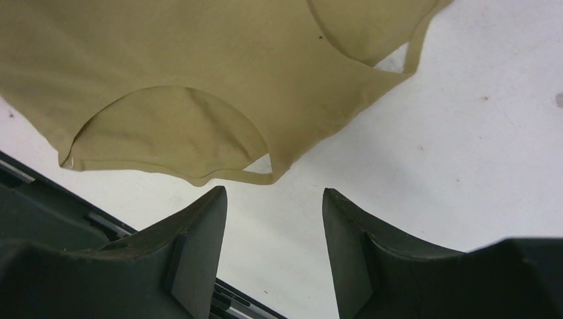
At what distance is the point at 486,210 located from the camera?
0.247 m

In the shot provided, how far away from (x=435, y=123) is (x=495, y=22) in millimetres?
70

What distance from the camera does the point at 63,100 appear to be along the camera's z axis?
0.206 m

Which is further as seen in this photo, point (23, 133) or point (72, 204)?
point (72, 204)

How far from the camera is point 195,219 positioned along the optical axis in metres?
0.097

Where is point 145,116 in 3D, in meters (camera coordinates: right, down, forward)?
(-0.098, -0.031, 0.211)

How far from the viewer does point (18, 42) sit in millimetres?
187

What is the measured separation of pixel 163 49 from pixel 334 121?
0.126 m

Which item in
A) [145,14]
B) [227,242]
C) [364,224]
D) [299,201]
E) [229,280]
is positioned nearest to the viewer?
[364,224]

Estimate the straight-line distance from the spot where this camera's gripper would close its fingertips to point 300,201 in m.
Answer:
0.101

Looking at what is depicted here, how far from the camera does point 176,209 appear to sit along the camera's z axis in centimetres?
25.3

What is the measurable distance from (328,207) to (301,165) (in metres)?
0.100

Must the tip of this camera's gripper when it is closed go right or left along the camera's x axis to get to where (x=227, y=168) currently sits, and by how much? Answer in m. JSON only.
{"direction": "left", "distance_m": 0.038}

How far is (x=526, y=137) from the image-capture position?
213mm

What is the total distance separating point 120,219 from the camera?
0.260 meters

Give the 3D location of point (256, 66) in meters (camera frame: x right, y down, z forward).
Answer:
(-0.015, -0.061, 0.190)

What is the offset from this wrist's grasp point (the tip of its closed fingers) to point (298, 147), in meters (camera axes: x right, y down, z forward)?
(0.018, -0.027, 0.071)

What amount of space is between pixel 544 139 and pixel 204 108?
25.4cm

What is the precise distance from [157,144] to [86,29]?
87 mm

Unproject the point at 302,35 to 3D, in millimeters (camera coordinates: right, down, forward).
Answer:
(15, -78, 181)

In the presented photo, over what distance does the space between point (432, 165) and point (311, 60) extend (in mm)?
128

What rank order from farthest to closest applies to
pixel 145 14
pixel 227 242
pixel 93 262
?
1. pixel 227 242
2. pixel 145 14
3. pixel 93 262

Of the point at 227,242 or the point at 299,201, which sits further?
the point at 227,242

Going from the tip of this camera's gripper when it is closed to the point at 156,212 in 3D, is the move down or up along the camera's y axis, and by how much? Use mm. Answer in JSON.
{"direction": "down", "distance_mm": 30}

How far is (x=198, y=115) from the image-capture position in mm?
209

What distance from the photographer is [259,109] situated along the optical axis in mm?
205
